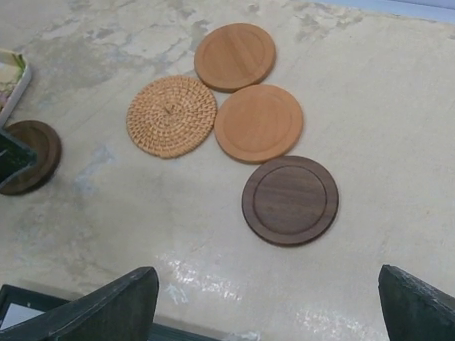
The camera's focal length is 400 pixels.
1. fingertips to the left of the tan coaster seen at 172,112? Answer in JSON.
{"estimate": false}
2. If the robot picked up the dark coaster seen at 289,196, which horizontal direction would it need to carry it to reach the tan coaster seen at 172,112? Answer in JSON.
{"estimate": "left"}
3. Ignoring horizontal offset, is the dark coaster seen at 289,196 down or up from the tan coaster seen at 172,112 in the frame? Answer in JSON.
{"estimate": "down"}
